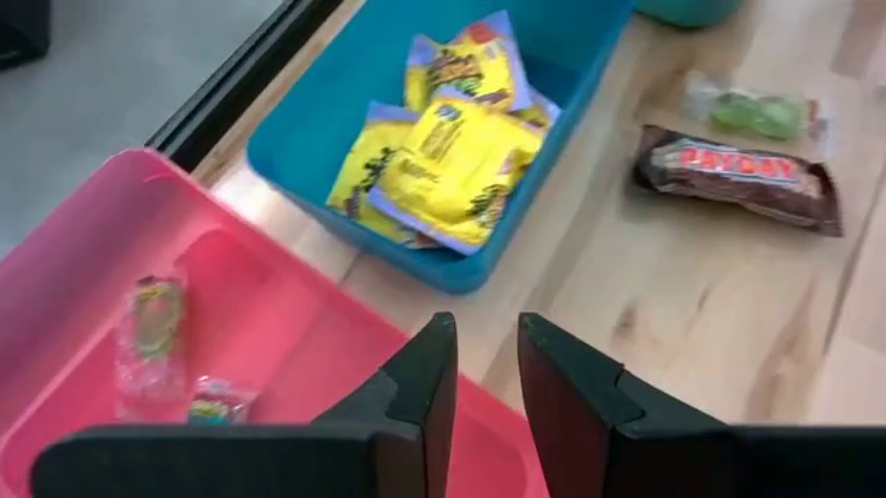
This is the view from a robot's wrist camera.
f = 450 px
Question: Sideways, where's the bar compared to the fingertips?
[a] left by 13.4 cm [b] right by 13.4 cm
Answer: [b]

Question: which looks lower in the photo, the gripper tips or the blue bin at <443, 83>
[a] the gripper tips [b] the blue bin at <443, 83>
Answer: [a]

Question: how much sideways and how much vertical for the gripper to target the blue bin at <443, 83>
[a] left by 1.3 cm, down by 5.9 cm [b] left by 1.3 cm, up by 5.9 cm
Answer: [b]

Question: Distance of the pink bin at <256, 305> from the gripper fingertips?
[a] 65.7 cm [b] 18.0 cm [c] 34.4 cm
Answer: [b]

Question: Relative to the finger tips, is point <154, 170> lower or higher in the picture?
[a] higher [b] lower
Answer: [a]

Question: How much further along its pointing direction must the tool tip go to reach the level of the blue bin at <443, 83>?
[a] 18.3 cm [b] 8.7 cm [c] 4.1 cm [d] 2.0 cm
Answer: [a]

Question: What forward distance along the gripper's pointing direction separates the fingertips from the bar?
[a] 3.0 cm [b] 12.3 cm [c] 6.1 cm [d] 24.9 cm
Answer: [b]

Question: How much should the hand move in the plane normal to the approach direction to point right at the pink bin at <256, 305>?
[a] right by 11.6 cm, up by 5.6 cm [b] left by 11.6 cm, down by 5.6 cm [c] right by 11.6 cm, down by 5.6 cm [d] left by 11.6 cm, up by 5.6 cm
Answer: [b]

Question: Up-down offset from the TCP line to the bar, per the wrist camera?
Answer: up by 1.8 cm

